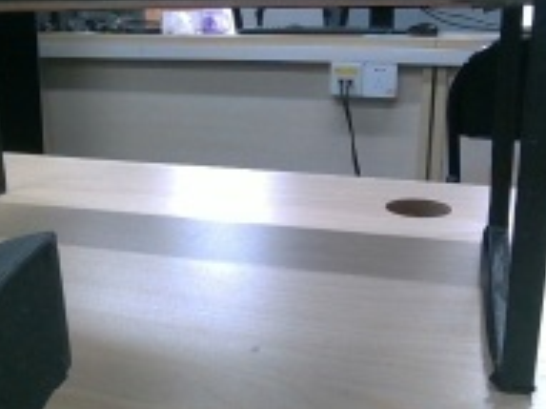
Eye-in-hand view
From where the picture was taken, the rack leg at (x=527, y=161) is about 266 millimeters away.
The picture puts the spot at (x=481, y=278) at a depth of 418 millimeters.
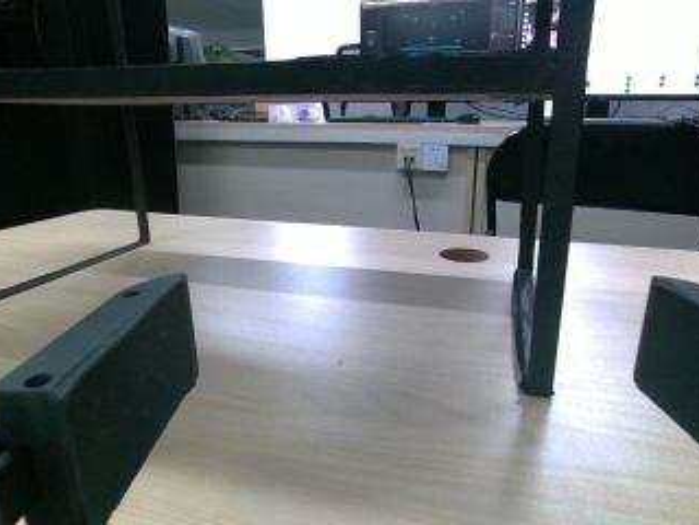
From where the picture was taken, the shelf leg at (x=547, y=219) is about 265 millimeters away.
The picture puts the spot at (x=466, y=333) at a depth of 378 millimeters.
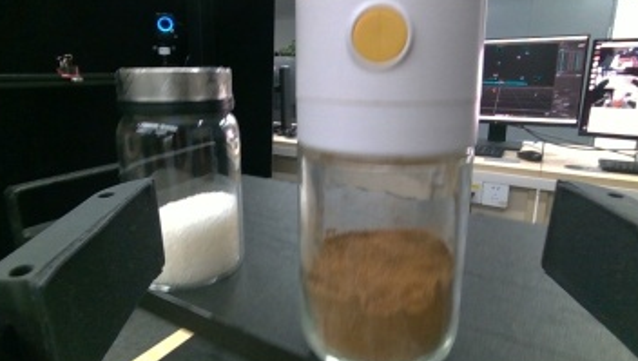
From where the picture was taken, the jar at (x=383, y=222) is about 121 millimeters away.
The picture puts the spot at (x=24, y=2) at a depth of 1097 millimeters.
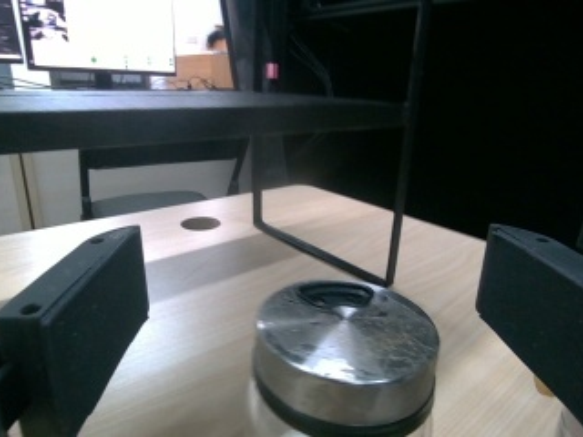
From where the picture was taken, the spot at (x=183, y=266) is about 440 millimeters away.
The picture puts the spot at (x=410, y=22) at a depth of 1159 millimeters.
